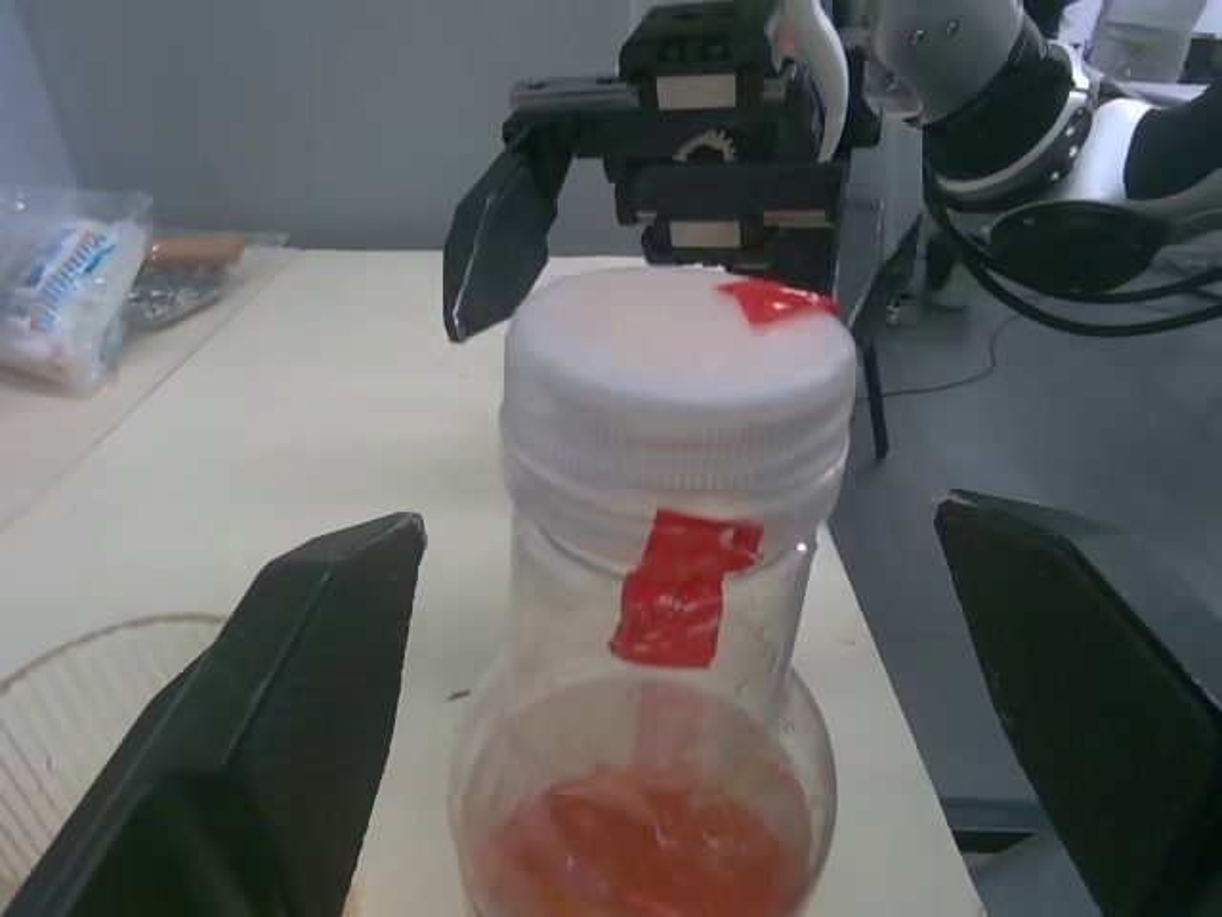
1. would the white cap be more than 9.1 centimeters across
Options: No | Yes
No
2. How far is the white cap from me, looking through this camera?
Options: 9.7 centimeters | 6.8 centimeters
6.8 centimeters
